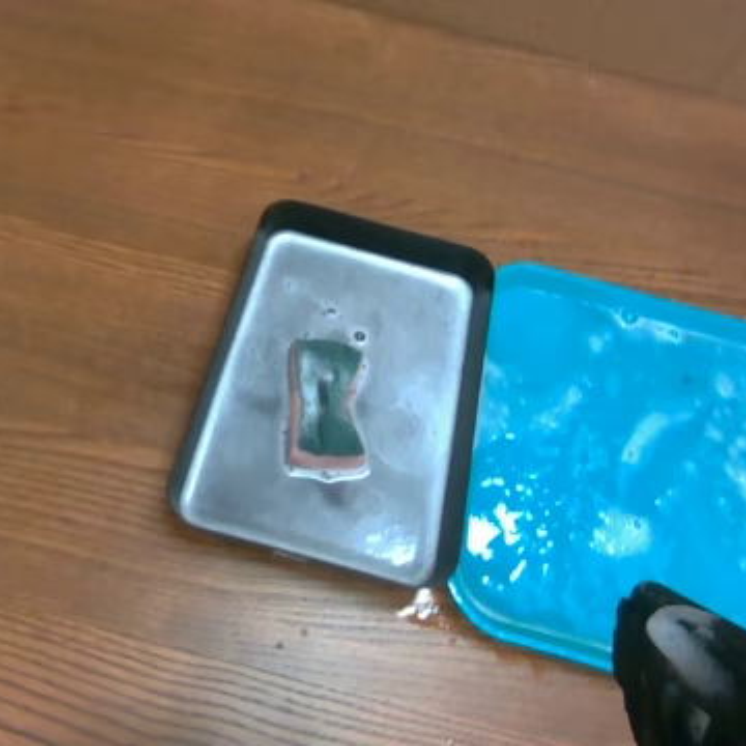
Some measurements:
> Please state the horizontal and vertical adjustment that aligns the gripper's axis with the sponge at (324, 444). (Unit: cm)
2.2 cm to the right; 17.6 cm down
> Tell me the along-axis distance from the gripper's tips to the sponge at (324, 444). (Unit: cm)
32.6 cm
